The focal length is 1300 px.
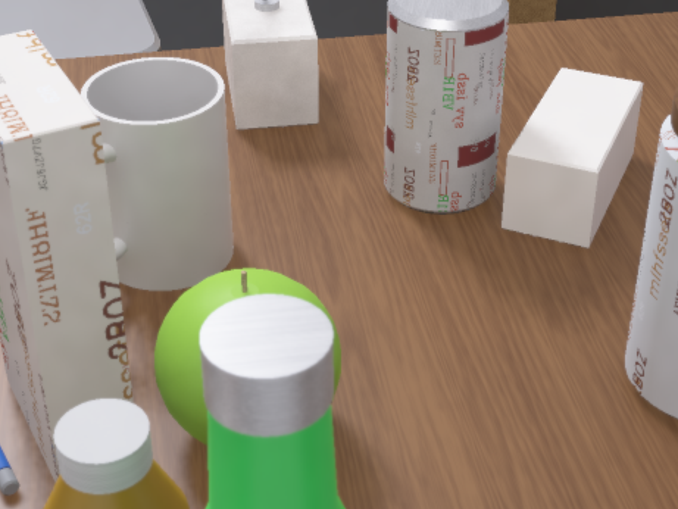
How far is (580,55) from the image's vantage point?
0.917m

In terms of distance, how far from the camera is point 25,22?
4.951 feet

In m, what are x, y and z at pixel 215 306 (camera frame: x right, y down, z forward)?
(-0.053, 0.022, 0.556)

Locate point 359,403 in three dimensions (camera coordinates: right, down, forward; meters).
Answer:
(0.010, 0.071, 0.618)

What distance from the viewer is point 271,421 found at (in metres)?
0.287

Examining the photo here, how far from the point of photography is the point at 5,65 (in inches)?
20.27

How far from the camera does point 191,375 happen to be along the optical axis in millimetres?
549

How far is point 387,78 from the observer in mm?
725

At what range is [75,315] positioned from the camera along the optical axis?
0.521 m

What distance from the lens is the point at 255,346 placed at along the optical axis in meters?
0.289

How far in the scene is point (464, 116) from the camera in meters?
0.711
